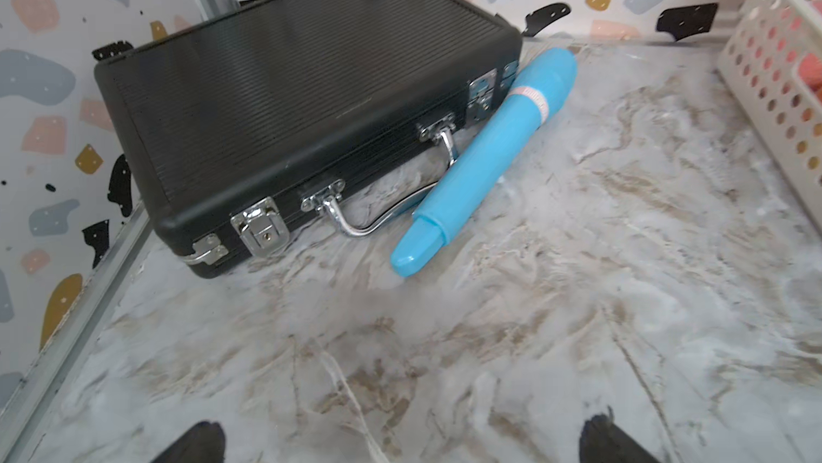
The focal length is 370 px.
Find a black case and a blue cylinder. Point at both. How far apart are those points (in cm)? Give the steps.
Black case: pixel (286, 97), depth ≈ 25.9 cm
Blue cylinder: pixel (543, 85), depth ≈ 28.8 cm
Difference in the image plane ≈ 19.4 cm
Depth difference = 28.8 − 25.9 = 2.9 cm
Total distance = √(difference in the image plane² + depth difference²) = √(19.4² + 2.9²) = 19.6 cm
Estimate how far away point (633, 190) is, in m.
0.280
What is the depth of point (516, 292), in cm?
24.0
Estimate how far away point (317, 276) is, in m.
0.253
